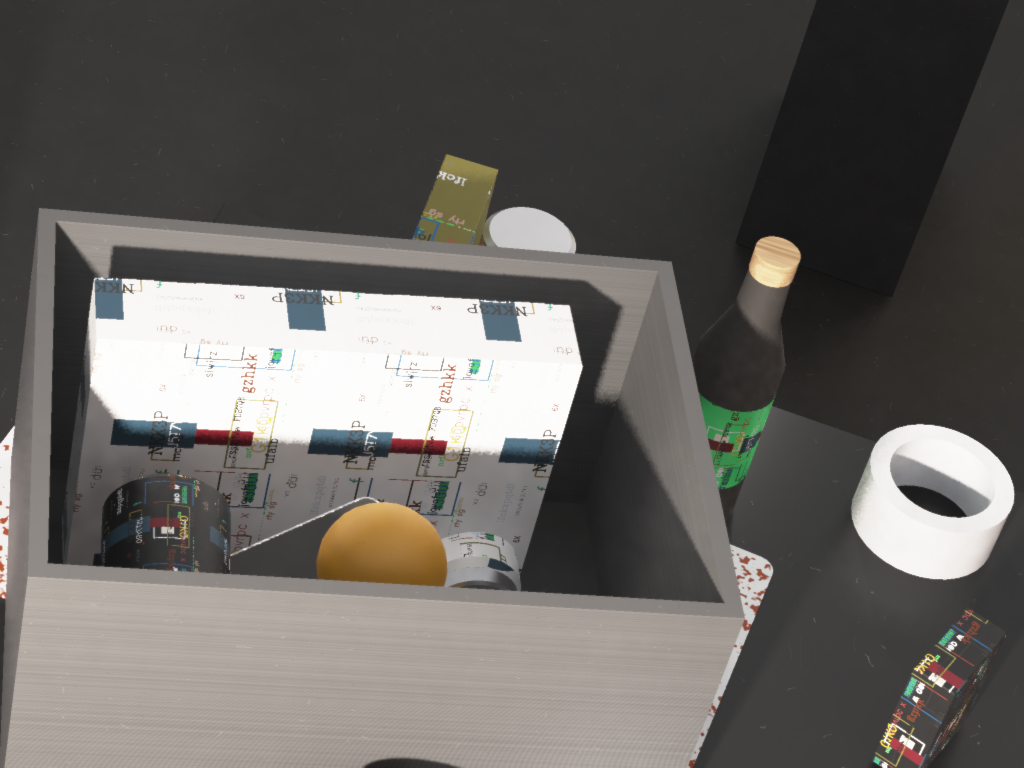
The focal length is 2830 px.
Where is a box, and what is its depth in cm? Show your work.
Position in the image: (320, 405)
Edge pixels: (75, 420), (557, 448)
Apparent size = sqrt((557 - 75)**2 + (448 - 420)**2) = 483 px
True size ~ 29.8 cm
Distance from the camera = focal length * true size / apparent size = 2830 * 29.8 / 483 = 174.6 cm
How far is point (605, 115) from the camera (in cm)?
361.9
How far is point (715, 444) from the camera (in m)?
1.90
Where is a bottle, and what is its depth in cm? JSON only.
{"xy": [744, 365], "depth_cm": 185.7}
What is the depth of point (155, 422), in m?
1.71
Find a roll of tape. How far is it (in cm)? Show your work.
Position in the image: (919, 528)
Edge pixels: (864, 472), (1000, 531)
Apparent size = sqrt((1000 - 864)**2 + (531 - 472)**2) = 148 px
True size ~ 10.1 cm
Distance from the camera = focal length * true size / apparent size = 2830 * 10.1 / 148 = 193.1 cm
